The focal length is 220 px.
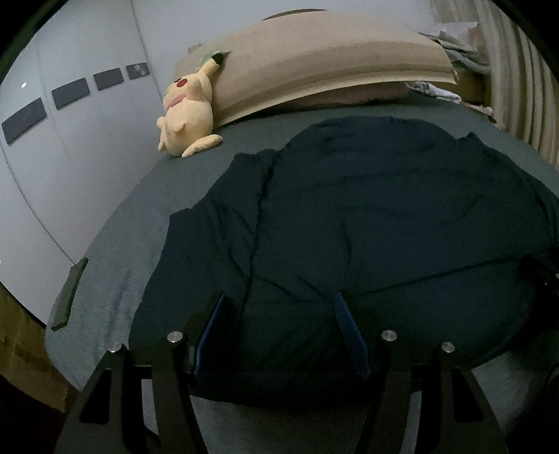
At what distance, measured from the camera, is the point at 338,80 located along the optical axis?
1.778ft

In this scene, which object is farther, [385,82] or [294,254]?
[385,82]

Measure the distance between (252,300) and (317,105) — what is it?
2.439 ft

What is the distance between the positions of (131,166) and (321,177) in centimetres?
157.5

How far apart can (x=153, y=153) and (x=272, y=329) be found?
6.191ft

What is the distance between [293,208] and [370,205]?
0.206ft

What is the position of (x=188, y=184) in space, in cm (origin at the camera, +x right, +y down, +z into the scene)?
(-17.5, -11.2, 37.7)

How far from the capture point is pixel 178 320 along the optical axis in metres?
0.121

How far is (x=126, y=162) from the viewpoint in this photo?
1.149 m

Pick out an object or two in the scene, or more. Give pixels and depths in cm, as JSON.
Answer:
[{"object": "bed", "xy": [115, 265], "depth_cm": 25.6}]

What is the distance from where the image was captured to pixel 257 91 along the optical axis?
1.921 feet

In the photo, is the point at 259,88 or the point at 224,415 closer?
the point at 224,415

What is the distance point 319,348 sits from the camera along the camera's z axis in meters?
0.098

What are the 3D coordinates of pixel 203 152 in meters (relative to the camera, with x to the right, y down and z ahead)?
(-0.195, -0.231, 0.494)

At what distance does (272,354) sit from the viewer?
0.331ft

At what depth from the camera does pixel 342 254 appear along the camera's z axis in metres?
0.133

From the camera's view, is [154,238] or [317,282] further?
[154,238]

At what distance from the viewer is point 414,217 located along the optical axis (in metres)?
0.133
